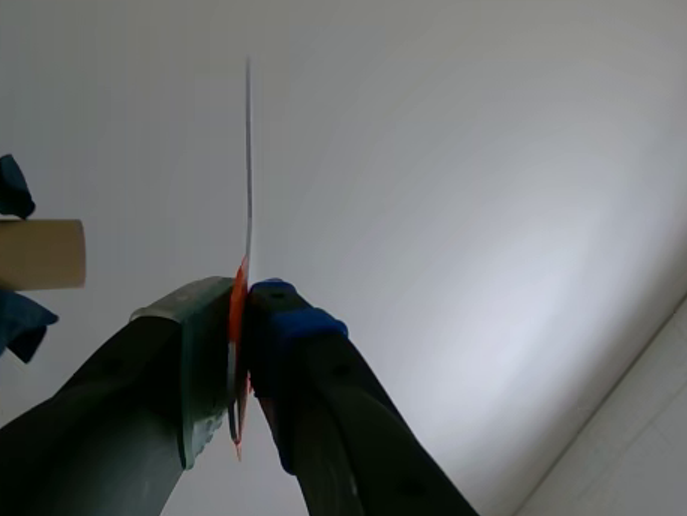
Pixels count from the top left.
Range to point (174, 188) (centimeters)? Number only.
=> 110
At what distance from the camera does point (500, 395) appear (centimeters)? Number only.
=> 186
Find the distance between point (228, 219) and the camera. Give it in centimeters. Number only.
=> 118
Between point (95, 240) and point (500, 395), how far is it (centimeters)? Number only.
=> 131
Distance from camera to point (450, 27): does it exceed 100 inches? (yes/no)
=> No
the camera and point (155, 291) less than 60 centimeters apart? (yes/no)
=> No
